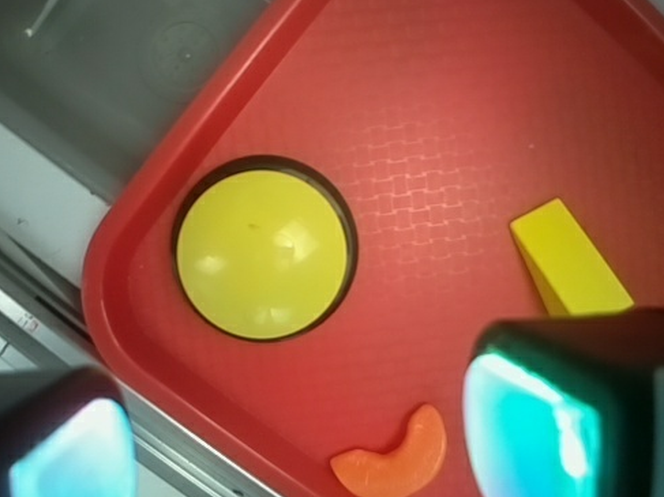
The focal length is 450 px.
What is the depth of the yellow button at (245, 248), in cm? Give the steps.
Physical size ≈ 7.5 cm
Opposite edges: (172, 248), (356, 248)
Size in the image = 356 - 172 = 184 px
Depth = focal length * physical size / size in the image = 450 * 7.5 / 184 = 18.3 cm
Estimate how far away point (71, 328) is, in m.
0.21
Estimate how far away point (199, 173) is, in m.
0.21
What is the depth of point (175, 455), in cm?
21.6
